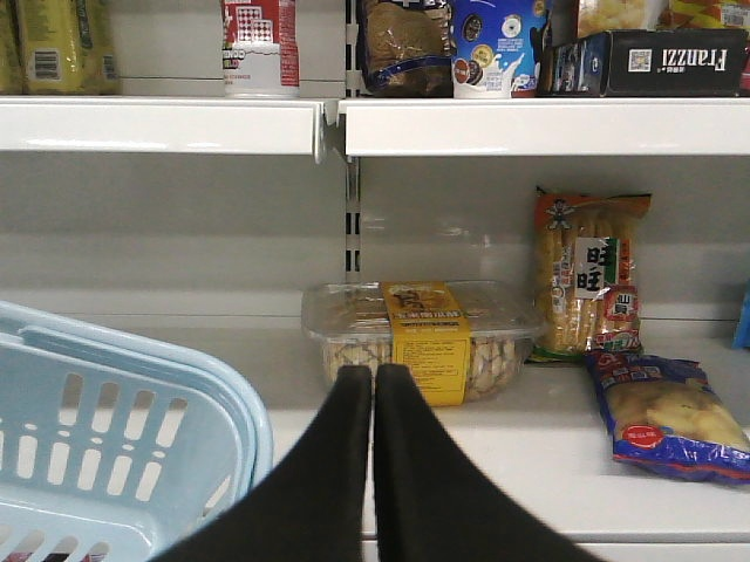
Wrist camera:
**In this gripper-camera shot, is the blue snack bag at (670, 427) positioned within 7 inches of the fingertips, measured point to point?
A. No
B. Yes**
A.

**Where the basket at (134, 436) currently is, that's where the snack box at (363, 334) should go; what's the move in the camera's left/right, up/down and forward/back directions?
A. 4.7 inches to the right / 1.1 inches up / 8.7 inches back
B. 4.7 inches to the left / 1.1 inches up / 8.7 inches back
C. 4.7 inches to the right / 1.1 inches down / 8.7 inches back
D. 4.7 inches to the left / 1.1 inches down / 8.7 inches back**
D.

